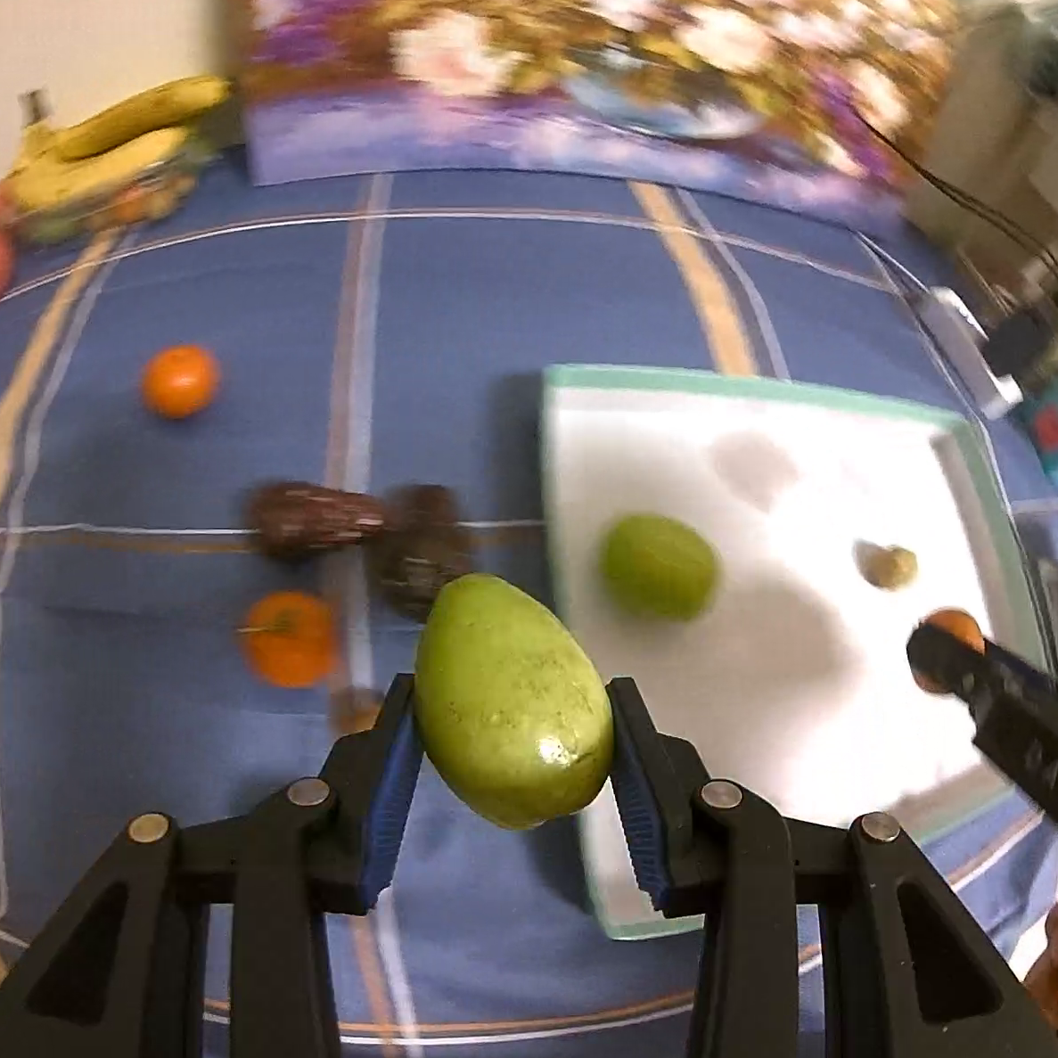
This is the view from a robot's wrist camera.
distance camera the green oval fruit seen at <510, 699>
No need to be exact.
about 9 centimetres
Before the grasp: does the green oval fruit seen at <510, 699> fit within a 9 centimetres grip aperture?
yes
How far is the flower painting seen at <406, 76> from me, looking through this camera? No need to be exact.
about 27 centimetres
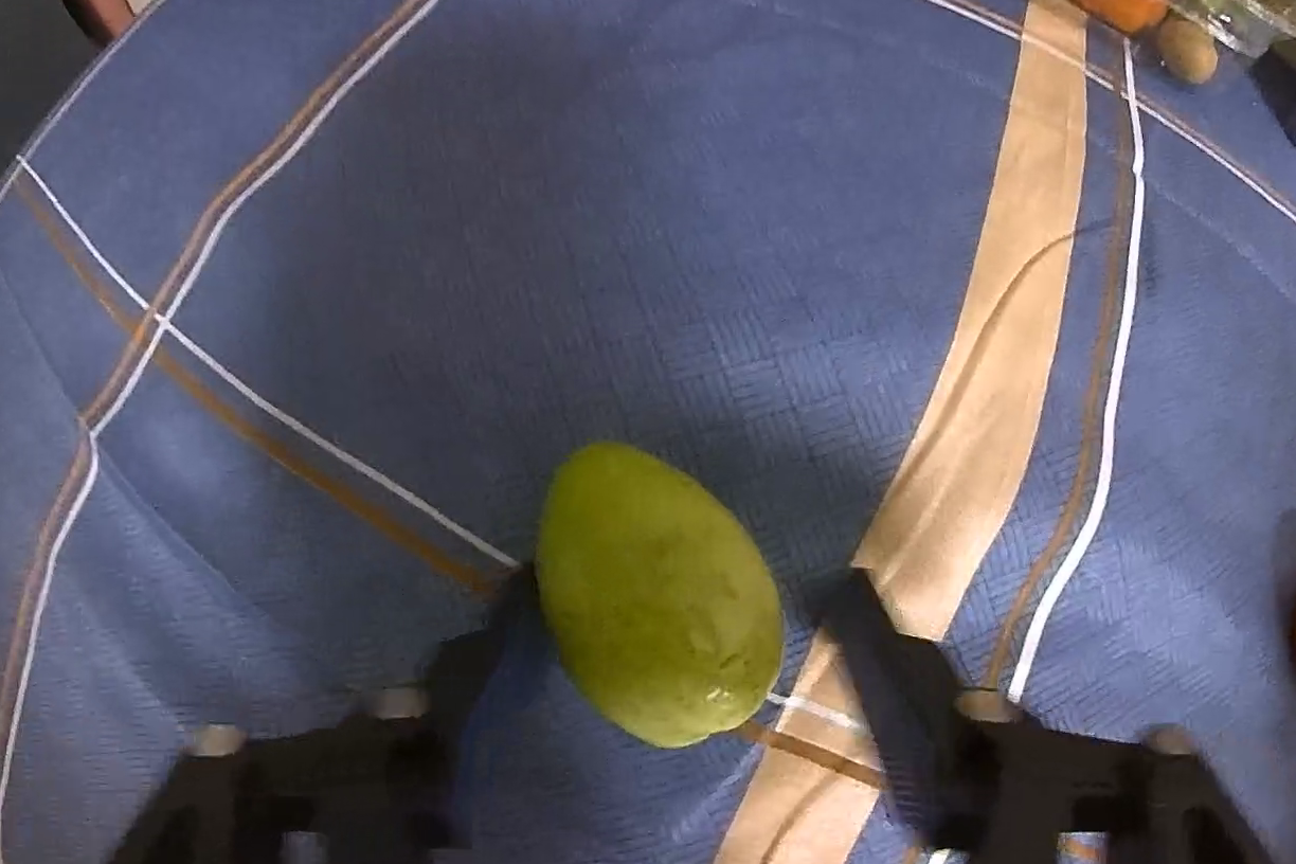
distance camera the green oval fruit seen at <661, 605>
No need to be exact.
about 9 centimetres
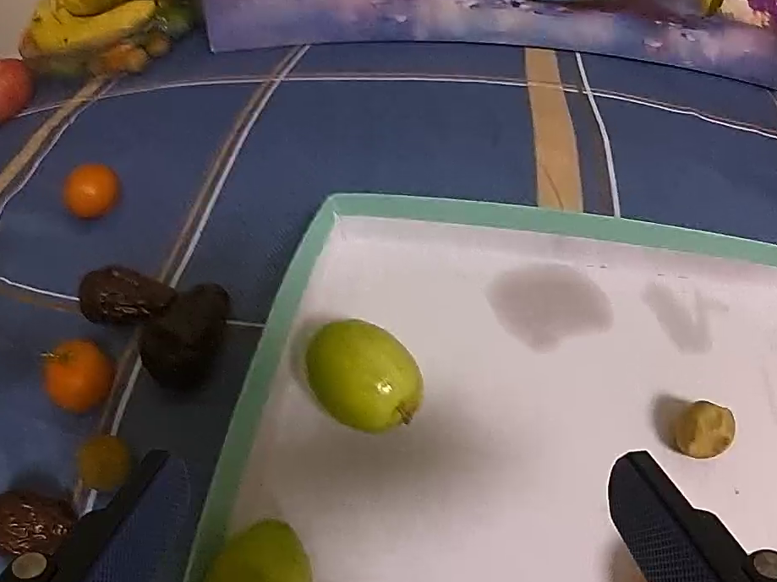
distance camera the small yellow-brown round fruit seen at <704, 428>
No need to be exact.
about 17 centimetres
